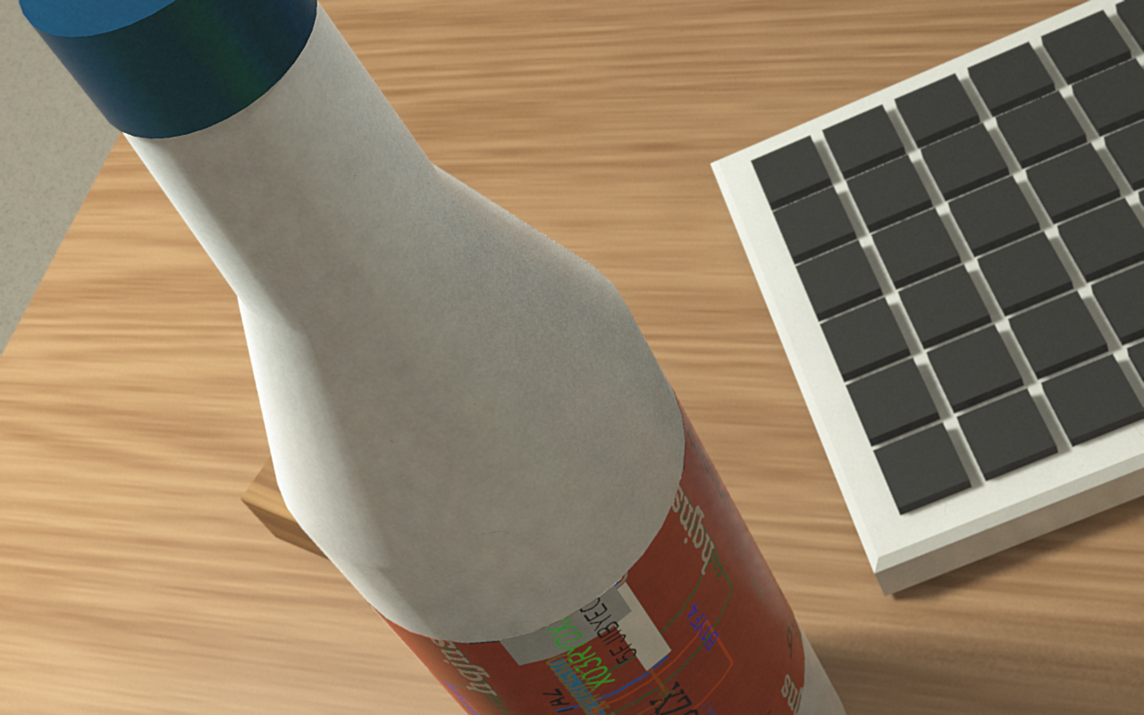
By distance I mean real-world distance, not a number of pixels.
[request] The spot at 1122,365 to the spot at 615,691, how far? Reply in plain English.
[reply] Somewhere around 0.152 meters.
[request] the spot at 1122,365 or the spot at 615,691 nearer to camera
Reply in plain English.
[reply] That would be the spot at 615,691.
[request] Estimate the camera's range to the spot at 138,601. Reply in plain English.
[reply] I'd say 0.465 meters.
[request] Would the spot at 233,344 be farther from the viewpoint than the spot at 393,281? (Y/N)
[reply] Y
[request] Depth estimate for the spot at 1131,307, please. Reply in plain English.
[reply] Somewhere near 0.392 meters.
